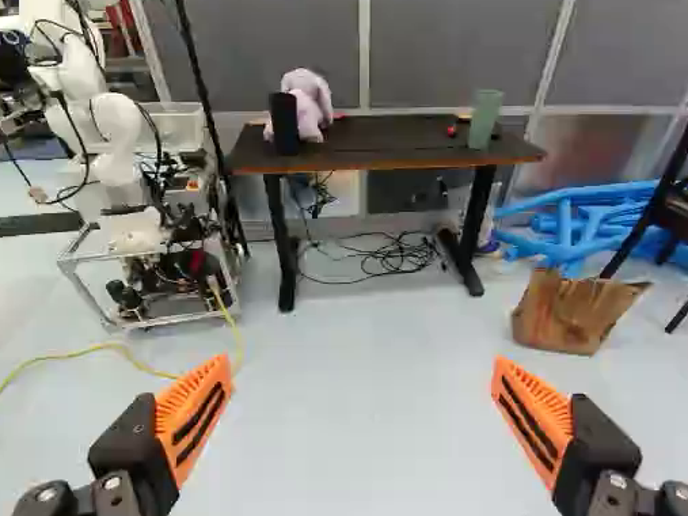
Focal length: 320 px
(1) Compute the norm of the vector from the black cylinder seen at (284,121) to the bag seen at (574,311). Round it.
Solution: Around 120 cm.
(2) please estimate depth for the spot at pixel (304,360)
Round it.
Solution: Around 121 cm.
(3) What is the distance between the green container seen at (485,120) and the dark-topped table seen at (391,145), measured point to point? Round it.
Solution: Around 33 cm.
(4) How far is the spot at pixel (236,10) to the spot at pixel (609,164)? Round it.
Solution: Around 204 cm.
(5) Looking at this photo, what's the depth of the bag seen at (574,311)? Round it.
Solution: Around 112 cm.
